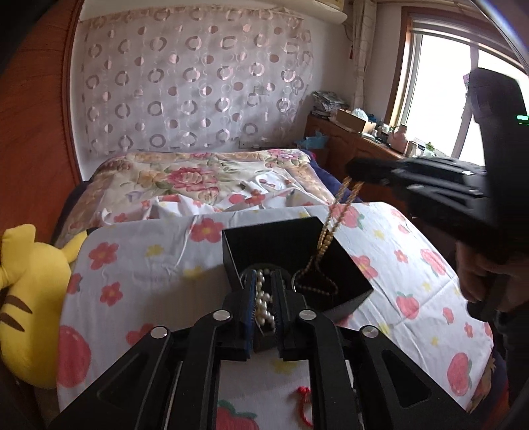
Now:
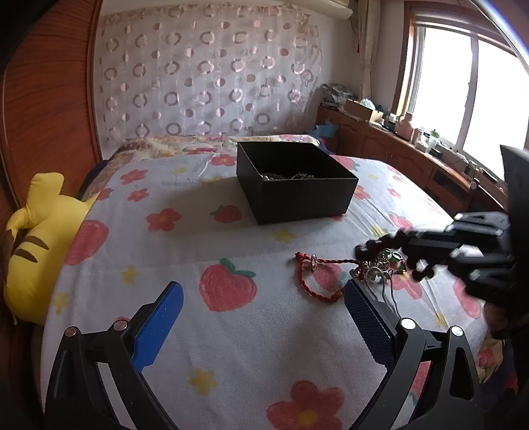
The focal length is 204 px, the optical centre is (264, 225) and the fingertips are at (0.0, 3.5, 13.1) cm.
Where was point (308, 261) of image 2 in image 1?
[310, 395]
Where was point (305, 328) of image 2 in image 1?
out of view
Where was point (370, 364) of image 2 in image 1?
out of view
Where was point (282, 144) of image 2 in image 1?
[276, 225]
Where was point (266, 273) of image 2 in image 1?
[267, 412]
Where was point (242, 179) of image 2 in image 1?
[229, 270]
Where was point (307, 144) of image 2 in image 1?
[308, 217]
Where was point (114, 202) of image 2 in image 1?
[86, 302]
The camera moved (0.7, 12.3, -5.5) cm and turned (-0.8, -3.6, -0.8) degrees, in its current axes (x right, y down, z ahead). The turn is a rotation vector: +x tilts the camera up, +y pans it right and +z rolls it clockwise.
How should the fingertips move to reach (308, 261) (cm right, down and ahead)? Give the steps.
Same point in image 1: (310, 395)
Lens distortion: too large to triangulate
Depth ≈ 19.5 cm
Right of the camera ≈ 4.4 cm
Down from the camera ≈ 3.6 cm
From the fingertips = (right, down, depth) - fingertips = (4.4, 3.6, 19.5) - (0.0, 3.5, 13.1) = (4.4, 0.1, 6.4) cm
Between the fingers? no
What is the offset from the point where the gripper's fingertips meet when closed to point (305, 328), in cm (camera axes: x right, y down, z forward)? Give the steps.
Same point in image 1: out of view, so can't triangulate
Depth ≈ 14.2 cm
Right of the camera ≈ 3.2 cm
Down from the camera ≈ 8.1 cm
From the fingertips = (right, down, depth) - fingertips = (3.2, 8.1, 14.2) - (0.0, 3.5, 13.1) = (3.2, 4.6, 1.1) cm
Between the fingers? no
